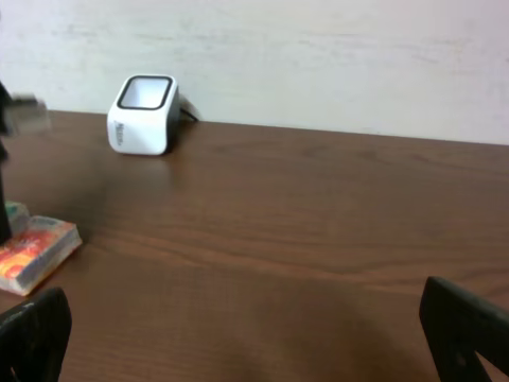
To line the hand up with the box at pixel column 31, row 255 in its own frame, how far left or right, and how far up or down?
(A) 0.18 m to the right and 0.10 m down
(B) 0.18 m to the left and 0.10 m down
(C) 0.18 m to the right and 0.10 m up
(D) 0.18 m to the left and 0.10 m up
(B) 0.18 m to the left and 0.10 m down
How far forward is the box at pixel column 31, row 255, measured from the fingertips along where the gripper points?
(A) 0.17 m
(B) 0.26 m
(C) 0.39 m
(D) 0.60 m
(A) 0.17 m
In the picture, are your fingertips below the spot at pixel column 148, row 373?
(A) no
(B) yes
(A) no
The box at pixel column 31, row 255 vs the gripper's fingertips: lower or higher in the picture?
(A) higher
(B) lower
(A) higher
